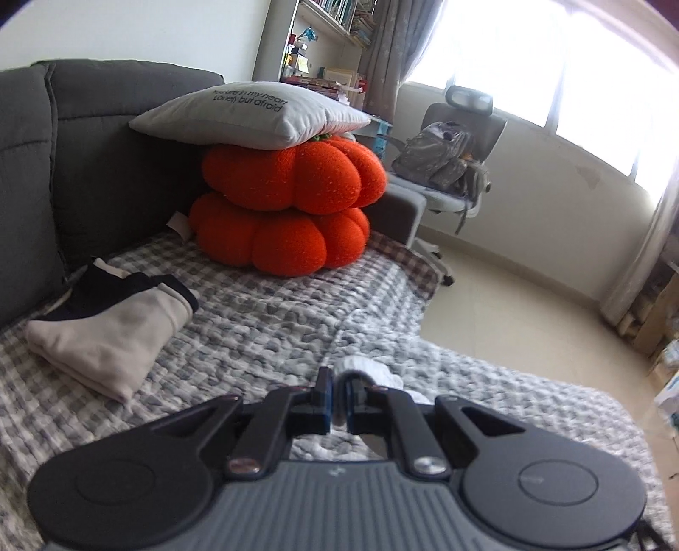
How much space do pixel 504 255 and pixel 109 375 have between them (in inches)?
92.34

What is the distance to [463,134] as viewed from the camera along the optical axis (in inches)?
54.55

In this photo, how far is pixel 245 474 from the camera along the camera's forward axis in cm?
5.8

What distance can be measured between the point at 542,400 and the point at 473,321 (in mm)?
1041

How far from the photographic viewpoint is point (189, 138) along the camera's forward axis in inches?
19.34

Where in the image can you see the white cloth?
[369, 368]

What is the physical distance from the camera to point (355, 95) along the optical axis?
168.5cm

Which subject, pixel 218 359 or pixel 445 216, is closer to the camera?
pixel 218 359

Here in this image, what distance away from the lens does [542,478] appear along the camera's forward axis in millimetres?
50

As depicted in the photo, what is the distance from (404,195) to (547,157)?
172.5 centimetres

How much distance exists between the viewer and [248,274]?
53.1 centimetres

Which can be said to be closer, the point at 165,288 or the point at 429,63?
the point at 165,288

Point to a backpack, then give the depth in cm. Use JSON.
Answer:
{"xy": [446, 156], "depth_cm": 137.3}

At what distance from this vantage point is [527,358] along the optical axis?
3.950 ft

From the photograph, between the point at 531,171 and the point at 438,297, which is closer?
the point at 438,297

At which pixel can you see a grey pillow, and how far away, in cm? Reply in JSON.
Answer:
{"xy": [251, 114], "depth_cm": 41.4}

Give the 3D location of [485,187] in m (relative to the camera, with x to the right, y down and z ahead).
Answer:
(0.768, -0.577, 1.435)

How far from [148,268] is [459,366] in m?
0.52

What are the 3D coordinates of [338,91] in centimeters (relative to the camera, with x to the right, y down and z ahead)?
(0.8, -84.3, 109.3)

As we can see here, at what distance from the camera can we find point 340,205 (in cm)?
52.3
